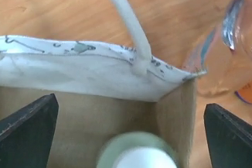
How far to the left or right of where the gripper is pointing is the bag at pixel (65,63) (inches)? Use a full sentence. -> The side offset from the fingertips to the bag at pixel (65,63) works out to 2.3 in to the left.
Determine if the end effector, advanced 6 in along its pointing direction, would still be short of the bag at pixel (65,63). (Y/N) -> N
